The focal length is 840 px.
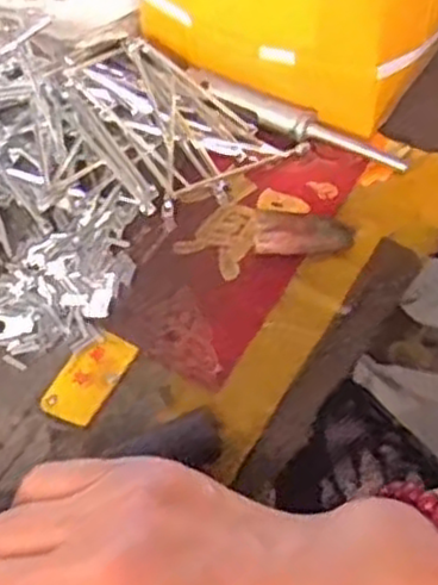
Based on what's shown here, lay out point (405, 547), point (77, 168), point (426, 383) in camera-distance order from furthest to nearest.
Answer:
point (426, 383) → point (77, 168) → point (405, 547)

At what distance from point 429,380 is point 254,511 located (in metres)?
0.670

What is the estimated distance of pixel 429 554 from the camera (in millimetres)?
277

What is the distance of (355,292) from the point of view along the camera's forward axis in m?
0.403

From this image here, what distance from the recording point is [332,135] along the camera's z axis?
45.3cm

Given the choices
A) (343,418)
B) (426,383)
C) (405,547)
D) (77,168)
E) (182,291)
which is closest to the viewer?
(405,547)

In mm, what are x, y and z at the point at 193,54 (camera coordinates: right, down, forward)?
(-15, -137, 472)

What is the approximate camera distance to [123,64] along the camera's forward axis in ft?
1.579

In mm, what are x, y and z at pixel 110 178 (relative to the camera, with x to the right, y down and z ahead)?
(-57, -60, 437)

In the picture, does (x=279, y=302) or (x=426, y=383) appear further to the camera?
(x=426, y=383)

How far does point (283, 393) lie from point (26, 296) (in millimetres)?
129

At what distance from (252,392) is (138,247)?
3.84 inches

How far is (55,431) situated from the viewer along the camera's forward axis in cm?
36.2

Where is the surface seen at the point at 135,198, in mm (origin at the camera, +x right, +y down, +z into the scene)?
(-43, -49, 432)

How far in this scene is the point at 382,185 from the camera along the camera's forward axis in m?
0.444

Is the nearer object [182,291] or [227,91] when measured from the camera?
[182,291]

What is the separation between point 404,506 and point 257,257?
0.506 feet

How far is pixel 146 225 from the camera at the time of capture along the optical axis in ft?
1.396

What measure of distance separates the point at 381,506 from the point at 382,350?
2.278 ft

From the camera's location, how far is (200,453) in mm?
347

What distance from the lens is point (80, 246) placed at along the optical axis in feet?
1.366

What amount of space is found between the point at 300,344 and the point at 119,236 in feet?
0.351

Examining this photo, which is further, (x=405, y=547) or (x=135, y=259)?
(x=135, y=259)
